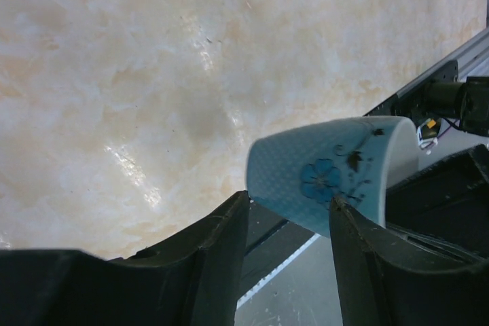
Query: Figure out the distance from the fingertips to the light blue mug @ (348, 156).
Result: 1.6 inches.
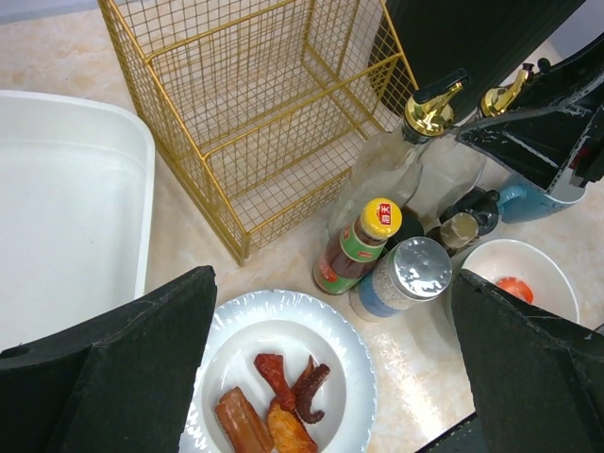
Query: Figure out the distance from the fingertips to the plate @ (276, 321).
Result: 12.1 inches.
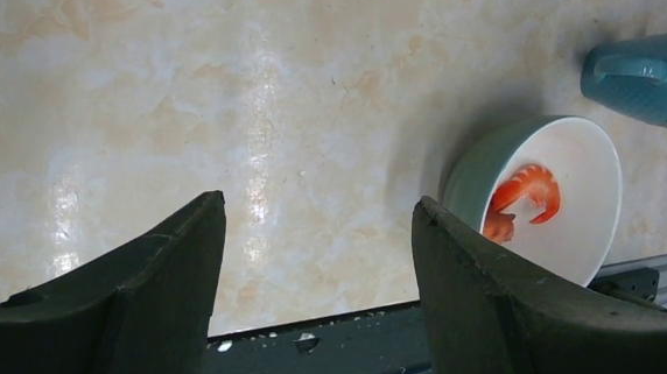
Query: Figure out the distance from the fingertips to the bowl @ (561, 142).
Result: 12.8 inches.
